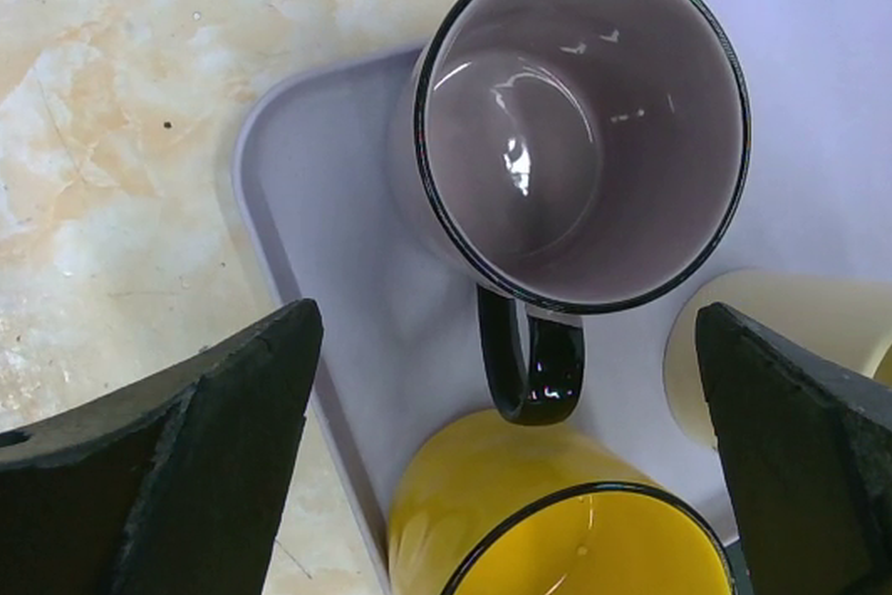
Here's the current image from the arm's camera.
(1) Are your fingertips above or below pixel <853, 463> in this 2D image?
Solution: above
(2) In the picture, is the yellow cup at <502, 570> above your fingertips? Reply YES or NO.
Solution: NO
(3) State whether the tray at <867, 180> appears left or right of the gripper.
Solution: right
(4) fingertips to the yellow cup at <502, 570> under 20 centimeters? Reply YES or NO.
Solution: YES
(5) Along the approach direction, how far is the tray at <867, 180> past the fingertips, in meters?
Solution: 0.126
